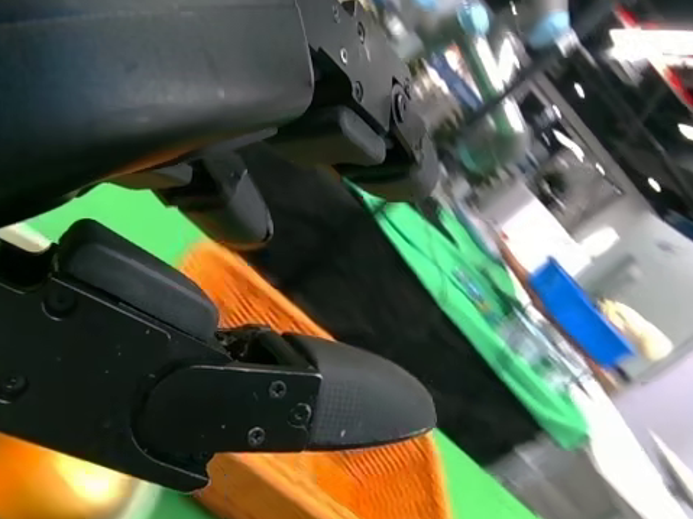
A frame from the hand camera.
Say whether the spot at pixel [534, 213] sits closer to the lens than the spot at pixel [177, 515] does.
no
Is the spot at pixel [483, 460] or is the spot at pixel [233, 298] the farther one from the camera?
the spot at pixel [483, 460]
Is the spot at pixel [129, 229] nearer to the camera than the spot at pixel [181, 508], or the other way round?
the spot at pixel [181, 508]
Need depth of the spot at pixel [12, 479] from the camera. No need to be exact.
around 10in
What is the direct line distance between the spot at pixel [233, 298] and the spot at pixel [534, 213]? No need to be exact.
around 71in
